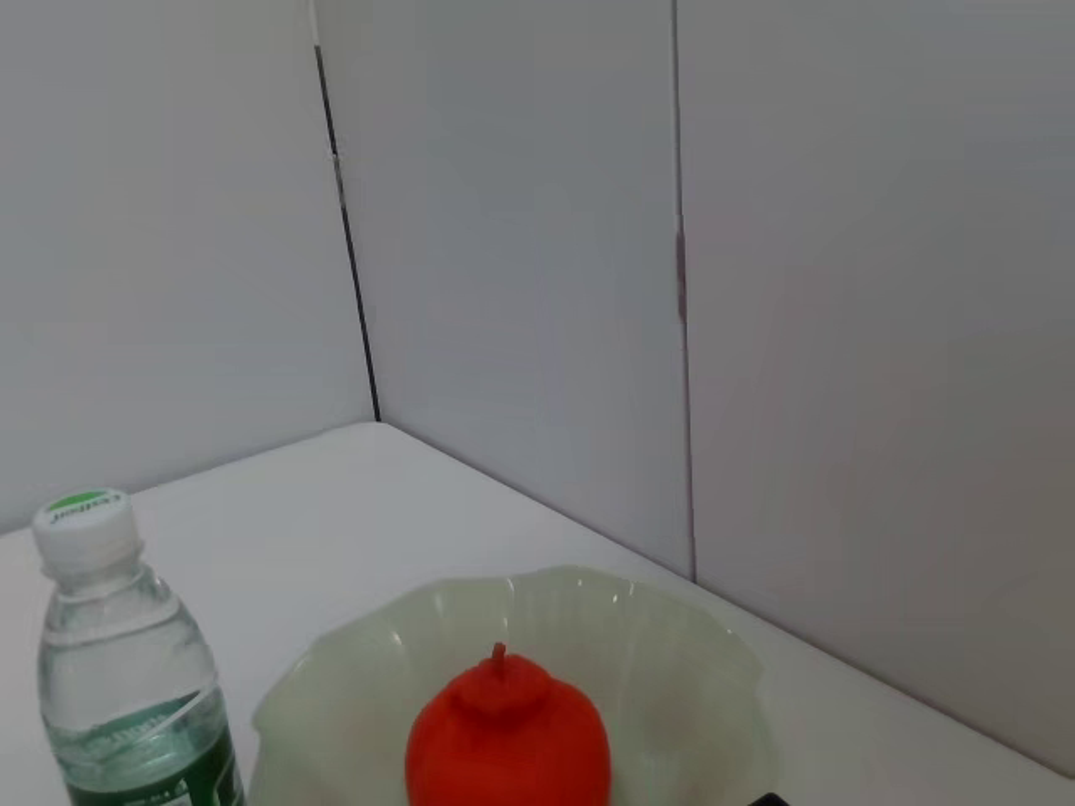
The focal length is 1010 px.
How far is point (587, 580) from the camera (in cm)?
51.2
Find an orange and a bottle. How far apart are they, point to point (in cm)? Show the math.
Orange: at (506, 744), depth ≈ 40.5 cm
Bottle: at (128, 689), depth ≈ 35.3 cm
Difference across the image ≈ 13.3 cm
Depth difference = 40.5 − 35.3 = 5.2 cm
Total distance = √(difference across the image² + depth difference²) = √(13.3² + 5.2²) = 14.3 cm
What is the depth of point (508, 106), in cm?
61.5
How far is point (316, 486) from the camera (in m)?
0.777
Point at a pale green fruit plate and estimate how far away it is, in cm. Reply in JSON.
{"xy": [674, 657], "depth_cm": 47.2}
